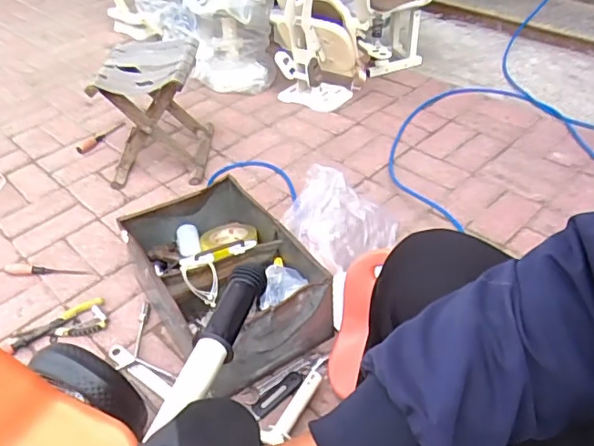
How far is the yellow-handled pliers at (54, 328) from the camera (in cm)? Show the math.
Edges: (8, 345), (106, 314)
Actual size across the view ≈ 21.8 cm
Apparent size = sqrt((106 - 8)^2 + (345 - 314)^2) = 103 px
Focal length ≈ 530 px
Distance from the camera = focal length * actual size / apparent size = 530 * 21.8 / 103 = 112.2 cm
